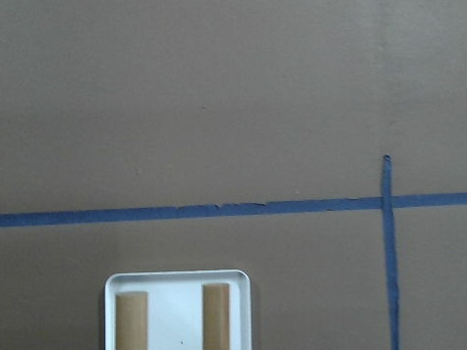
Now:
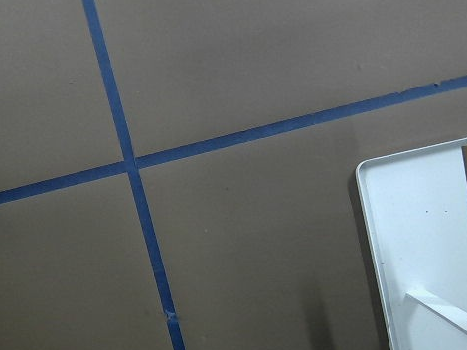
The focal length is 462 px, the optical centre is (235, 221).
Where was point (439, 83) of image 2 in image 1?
[221, 205]
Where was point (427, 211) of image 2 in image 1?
[183, 343]
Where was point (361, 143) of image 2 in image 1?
[123, 254]
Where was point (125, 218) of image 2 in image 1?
out of view
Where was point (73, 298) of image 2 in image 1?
out of view
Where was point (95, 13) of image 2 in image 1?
out of view
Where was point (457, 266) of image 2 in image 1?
out of view
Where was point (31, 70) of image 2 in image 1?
out of view
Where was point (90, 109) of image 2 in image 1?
out of view
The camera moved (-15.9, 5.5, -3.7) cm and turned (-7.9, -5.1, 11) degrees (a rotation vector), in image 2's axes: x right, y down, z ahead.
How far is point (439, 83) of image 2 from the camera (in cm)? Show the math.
Same point in image 1: (221, 205)
Lens distortion: small
Without the rotation = (221, 205) rotated by (7.9, 5.1, -11) degrees = (253, 140)
Parallax in x = 253 - 439 = -186 px
Pixels from centre = 253 - 235 = 18 px
Depth = (focal length * move right - pixels from centre * move ahead) / parallax = (462 * (-15.9) - 18 * (-3.7)) / (-186) = (-7345.8 - (-66.6)) / (-186) = -7279.2 / (-186) = 39.1 cm
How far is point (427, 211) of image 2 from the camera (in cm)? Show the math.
Same point in image 1: (183, 343)
Lens distortion: small
Without the rotation = (183, 343) rotated by (7.9, 5.1, -11) degrees = (242, 280)
Parallax in x = 242 - 427 = -185 px
Pixels from centre = 242 - 235 = 7 px
Depth = (focal length * move right - pixels from centre * move ahead) / parallax = (462 * (-15.9) - 7 * (-3.7)) / (-185) = (-7345.8 - (-25.9)) / (-185) = -7319.9 / (-185) = 39.6 cm
